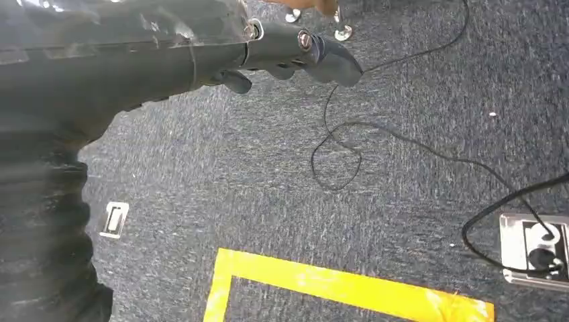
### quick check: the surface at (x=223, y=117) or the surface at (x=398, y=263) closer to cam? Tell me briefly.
Looks like the surface at (x=398, y=263).

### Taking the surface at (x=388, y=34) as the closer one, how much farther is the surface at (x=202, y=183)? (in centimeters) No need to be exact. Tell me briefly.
Approximately 13 centimetres.

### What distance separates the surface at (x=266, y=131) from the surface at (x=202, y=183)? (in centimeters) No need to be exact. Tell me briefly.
Looks like 25 centimetres.

